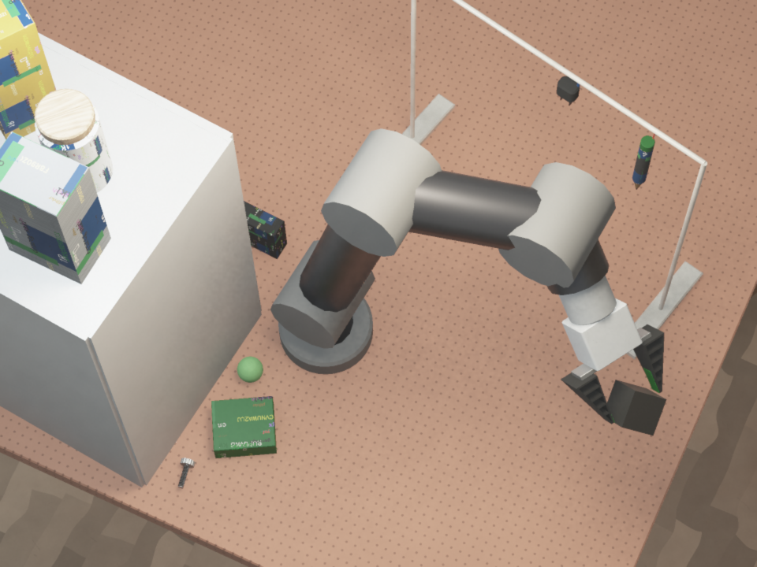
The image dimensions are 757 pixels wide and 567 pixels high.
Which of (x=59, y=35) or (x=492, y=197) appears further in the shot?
(x=59, y=35)

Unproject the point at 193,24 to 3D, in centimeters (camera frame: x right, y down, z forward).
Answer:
(-27.2, -38.3, 276.6)

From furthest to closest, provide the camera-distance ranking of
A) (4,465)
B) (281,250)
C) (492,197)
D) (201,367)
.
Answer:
(4,465) > (281,250) > (201,367) > (492,197)

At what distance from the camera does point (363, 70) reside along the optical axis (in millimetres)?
2729

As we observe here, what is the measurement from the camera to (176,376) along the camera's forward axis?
2.355 meters

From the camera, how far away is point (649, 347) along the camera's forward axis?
2.199 m

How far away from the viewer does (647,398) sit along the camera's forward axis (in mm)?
2195

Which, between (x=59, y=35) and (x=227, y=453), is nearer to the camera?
(x=227, y=453)

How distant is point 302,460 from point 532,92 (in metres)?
0.647

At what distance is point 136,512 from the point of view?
246.2 centimetres

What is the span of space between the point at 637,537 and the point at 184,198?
77.0 centimetres

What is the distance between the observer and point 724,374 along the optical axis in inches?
137.13

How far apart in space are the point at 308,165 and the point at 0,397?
0.545m

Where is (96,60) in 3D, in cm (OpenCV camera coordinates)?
(-41.1, -32.6, 274.1)

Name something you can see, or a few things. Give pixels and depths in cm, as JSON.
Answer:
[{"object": "bolt", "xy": [186, 465], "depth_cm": 246.0}, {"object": "ball", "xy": [250, 369], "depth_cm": 249.5}]

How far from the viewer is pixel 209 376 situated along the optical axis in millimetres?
2482

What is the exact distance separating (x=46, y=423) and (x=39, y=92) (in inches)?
21.54

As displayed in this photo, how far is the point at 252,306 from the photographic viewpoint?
2509 mm
